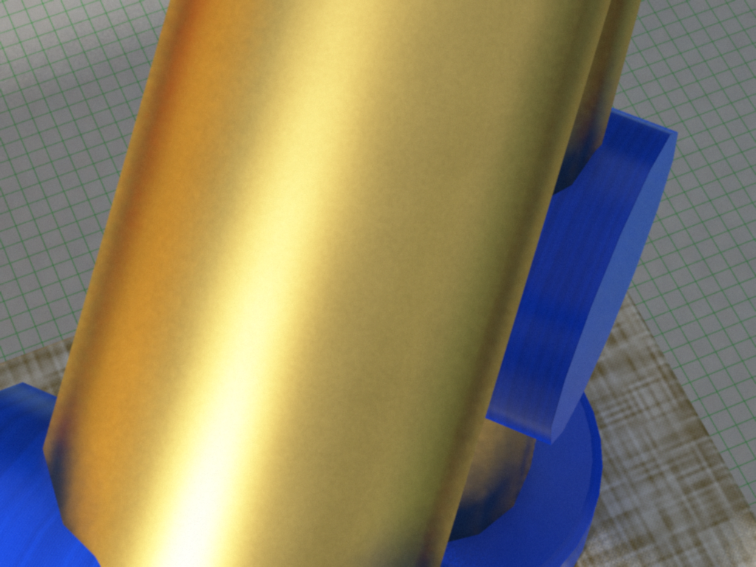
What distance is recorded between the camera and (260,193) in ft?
1.01

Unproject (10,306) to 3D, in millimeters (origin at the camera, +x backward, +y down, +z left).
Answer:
(-1815, 20, 332)

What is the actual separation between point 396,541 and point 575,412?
15.36 inches

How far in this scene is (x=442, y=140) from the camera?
1.016 feet

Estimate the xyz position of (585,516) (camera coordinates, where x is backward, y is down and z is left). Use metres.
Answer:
(-0.691, 0.080, -0.072)

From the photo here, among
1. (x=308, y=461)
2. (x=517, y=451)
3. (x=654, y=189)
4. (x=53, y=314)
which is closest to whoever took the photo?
(x=308, y=461)

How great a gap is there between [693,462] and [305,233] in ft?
1.49

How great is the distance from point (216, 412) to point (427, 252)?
4.1 cm

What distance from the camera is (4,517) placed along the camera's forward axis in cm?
32.1

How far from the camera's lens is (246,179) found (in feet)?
1.01

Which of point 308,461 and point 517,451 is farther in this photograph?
point 517,451

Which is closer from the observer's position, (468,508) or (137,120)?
(137,120)

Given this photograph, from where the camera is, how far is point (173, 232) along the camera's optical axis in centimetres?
31.6

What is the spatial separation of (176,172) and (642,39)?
169.0 centimetres

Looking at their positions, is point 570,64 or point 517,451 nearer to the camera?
point 570,64

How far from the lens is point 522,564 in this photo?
2.231 feet

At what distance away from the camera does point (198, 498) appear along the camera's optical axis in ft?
1.02

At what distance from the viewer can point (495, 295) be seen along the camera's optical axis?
325 millimetres

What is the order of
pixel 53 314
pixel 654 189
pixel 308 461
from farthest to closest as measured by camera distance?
pixel 53 314
pixel 654 189
pixel 308 461

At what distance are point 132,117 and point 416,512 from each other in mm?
1620

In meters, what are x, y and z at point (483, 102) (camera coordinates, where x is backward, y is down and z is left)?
(-0.311, -0.028, -0.016)

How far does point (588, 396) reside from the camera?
750mm
